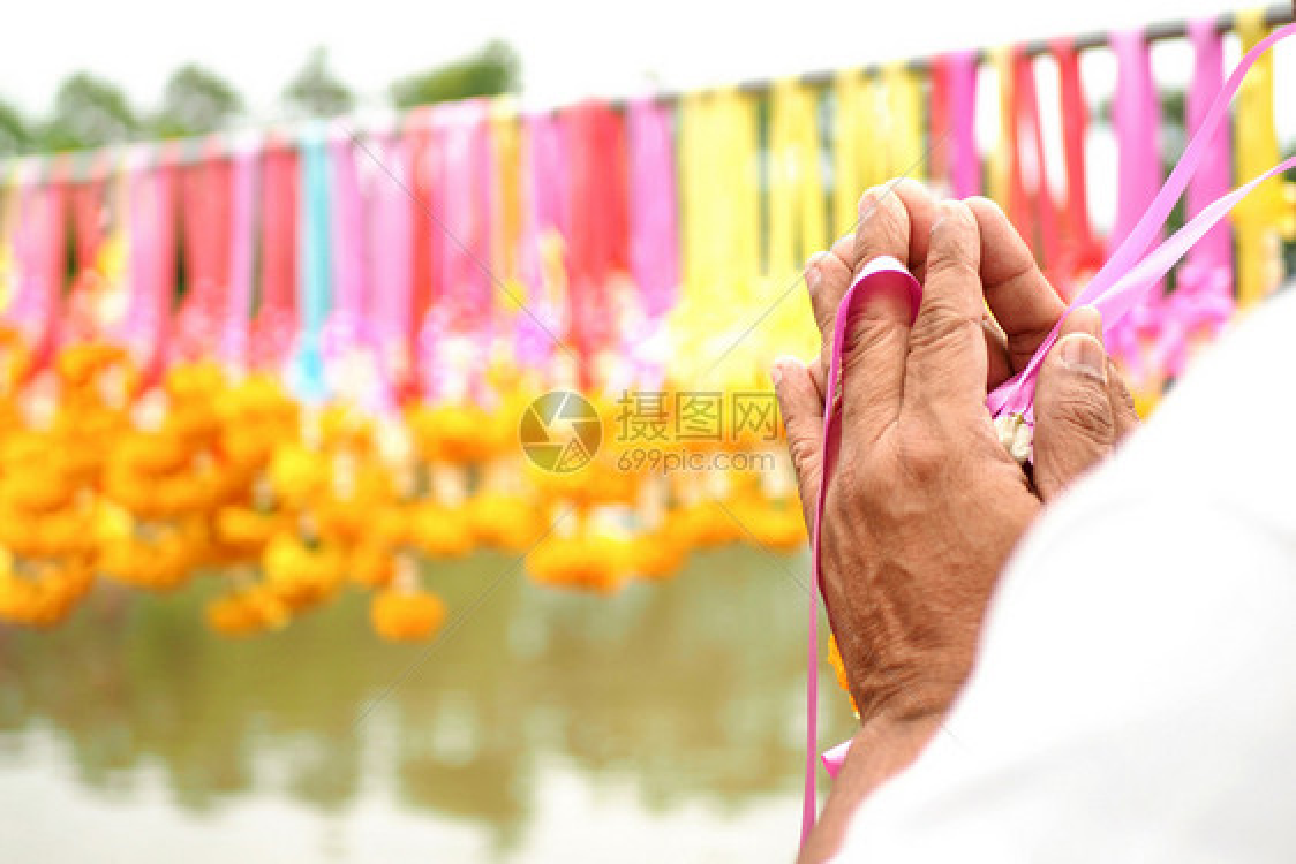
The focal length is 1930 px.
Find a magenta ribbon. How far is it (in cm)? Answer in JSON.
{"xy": [833, 450], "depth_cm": 64.9}
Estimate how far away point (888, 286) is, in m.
0.641
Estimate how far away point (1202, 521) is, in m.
0.434
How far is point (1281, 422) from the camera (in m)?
0.439
